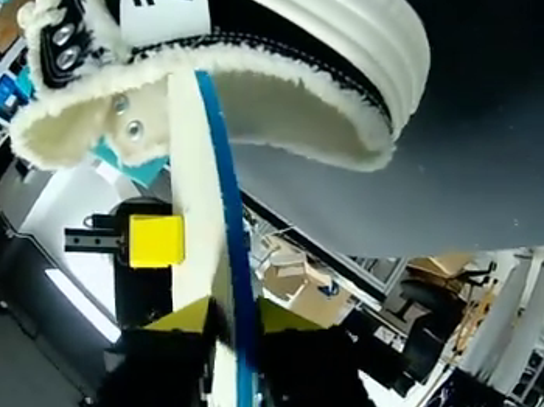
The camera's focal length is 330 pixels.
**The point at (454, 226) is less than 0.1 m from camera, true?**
no

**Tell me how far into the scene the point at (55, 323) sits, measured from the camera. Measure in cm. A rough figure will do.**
It's 307 cm away.

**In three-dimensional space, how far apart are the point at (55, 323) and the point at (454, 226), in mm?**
Approximately 4149 mm.

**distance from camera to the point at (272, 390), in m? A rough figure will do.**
Somewhere near 0.07 m.

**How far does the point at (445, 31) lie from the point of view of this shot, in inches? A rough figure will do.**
Around 4 in.

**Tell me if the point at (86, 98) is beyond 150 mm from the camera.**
no

